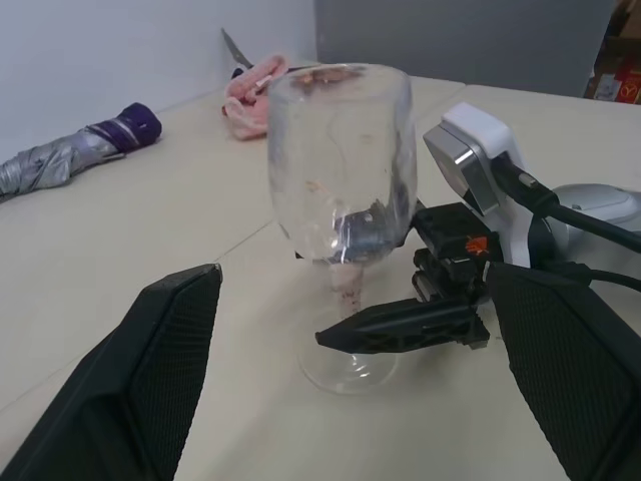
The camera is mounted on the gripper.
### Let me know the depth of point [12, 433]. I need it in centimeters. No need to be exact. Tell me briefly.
From the viewpoint of this photo, point [12, 433] is 23 cm away.

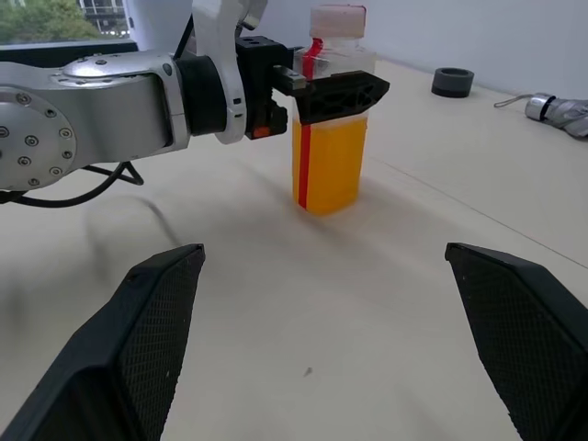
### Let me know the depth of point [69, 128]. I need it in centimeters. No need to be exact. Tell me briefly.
From the viewpoint of this photo, point [69, 128] is 20 cm away.

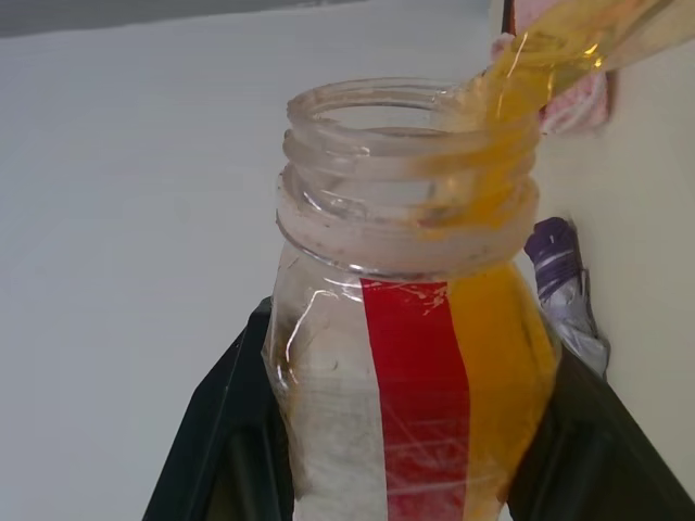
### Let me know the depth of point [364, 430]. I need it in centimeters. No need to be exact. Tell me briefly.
From the viewpoint of this photo, point [364, 430] is 6 cm away.

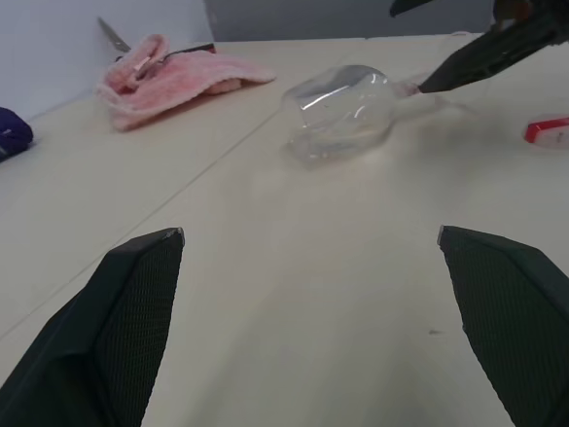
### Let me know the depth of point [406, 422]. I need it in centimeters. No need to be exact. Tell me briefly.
From the viewpoint of this photo, point [406, 422] is 15 cm away.

